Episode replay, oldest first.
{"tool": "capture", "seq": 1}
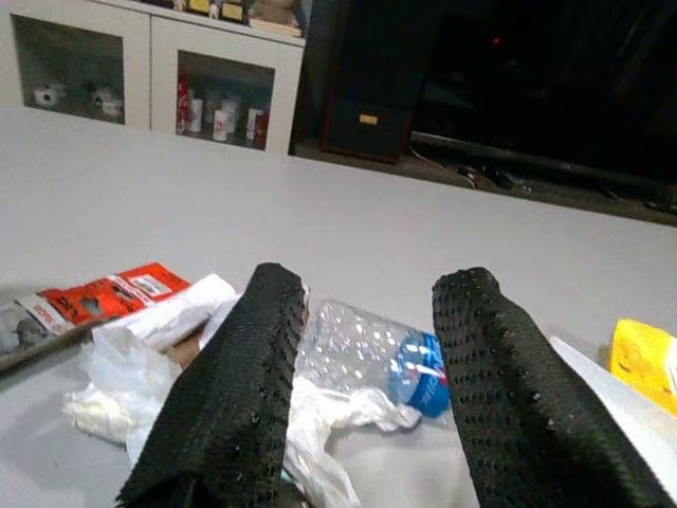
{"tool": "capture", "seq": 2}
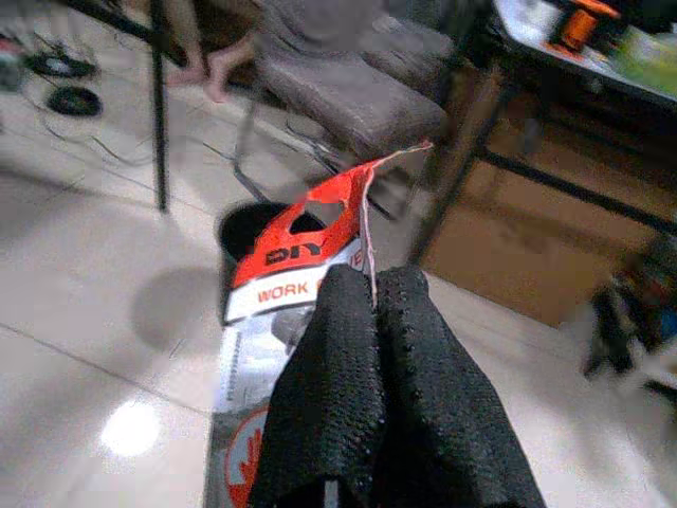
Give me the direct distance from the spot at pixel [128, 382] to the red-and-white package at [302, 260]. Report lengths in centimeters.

82.9

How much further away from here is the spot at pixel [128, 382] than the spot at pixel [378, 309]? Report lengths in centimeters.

74.4

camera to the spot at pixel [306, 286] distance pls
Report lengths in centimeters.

13.2

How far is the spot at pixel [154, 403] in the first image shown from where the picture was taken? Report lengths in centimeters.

18.1

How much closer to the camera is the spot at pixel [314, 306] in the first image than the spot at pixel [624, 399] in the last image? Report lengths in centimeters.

73.8

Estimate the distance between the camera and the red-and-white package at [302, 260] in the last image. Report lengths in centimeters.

14.0

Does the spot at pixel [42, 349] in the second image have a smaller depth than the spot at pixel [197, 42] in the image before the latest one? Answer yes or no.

Yes

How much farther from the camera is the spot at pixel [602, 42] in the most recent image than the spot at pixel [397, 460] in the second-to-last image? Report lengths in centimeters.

51.8

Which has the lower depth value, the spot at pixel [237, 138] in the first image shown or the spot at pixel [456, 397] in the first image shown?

spot at pixel [456, 397] in the first image shown

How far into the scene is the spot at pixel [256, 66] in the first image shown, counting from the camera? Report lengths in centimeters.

103.3

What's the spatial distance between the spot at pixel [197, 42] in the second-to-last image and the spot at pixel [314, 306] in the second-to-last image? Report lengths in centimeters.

89.9

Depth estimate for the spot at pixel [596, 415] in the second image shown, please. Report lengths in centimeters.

101.5

